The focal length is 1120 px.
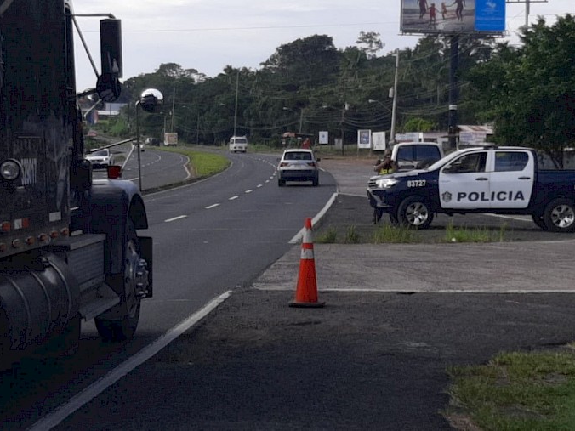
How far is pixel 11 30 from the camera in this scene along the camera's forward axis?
22.8 feet

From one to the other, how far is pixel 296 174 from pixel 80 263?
43178mm

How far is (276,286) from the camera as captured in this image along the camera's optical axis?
14336 millimetres

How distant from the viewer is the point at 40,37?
25.0 feet

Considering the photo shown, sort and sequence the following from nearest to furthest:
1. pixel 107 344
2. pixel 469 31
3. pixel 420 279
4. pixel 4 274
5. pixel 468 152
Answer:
pixel 4 274, pixel 107 344, pixel 420 279, pixel 468 152, pixel 469 31

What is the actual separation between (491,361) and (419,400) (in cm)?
161

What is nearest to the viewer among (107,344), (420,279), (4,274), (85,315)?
(4,274)

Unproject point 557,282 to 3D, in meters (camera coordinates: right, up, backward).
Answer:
(3.56, -0.89, -14.79)

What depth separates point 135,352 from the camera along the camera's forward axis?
950cm

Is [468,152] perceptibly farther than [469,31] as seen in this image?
No

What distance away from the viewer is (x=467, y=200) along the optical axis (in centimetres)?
2472

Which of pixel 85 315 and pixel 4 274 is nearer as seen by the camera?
pixel 4 274

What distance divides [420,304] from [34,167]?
6.17 m

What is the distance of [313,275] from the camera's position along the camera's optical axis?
1229 cm

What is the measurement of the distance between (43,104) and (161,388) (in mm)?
2162

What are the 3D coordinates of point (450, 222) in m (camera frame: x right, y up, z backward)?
(3.78, -0.16, -25.97)

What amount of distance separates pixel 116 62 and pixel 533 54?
43.4 metres

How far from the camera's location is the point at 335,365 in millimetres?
8882

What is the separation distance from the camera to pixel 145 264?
10309 mm

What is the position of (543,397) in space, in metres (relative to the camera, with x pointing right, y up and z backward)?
(1.76, -1.25, -7.68)

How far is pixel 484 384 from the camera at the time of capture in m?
7.97

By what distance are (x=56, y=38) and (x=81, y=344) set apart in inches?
122

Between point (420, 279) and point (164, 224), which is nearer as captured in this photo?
point (420, 279)
